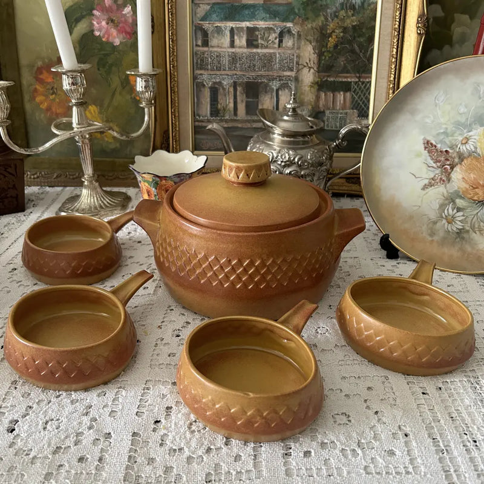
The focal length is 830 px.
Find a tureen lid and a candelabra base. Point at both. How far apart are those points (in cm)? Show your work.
Tureen lid: at (247, 197), depth ≈ 108.5 cm
Candelabra base: at (95, 202), depth ≈ 139.7 cm
Offset in the image plane ≈ 25.5 cm
Depth offset = 139.7 - 108.5 = 31.2 cm
Straight-line distance = sqrt(offset in the image plane^2 + depth offset^2) = sqrt(25.5^2 + 31.2^2) = 40.3 cm
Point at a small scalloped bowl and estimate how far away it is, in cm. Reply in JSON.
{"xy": [165, 171], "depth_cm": 140.9}
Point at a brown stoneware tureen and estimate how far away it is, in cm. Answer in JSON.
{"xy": [246, 238], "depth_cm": 103.5}
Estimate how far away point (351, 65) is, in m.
1.37
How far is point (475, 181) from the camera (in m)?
1.21
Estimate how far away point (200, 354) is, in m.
1.00
